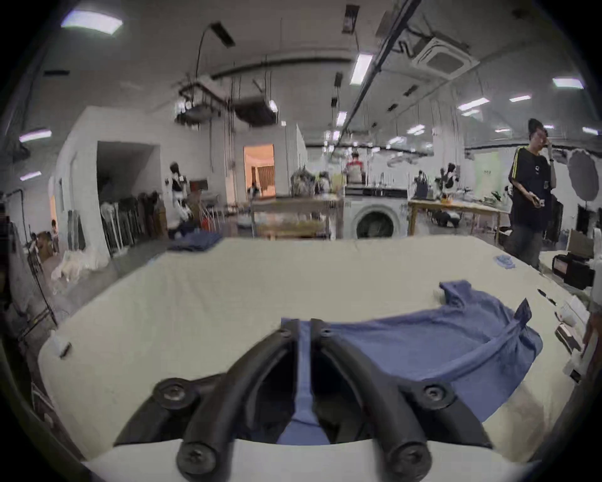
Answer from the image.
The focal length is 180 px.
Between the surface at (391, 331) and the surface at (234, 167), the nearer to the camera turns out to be the surface at (391, 331).
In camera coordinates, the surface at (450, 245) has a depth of 0.79 m.
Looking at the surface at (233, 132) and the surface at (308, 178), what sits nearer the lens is the surface at (308, 178).
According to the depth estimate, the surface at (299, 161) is 6.46 m from the camera.
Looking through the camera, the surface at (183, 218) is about 3.19 m away.
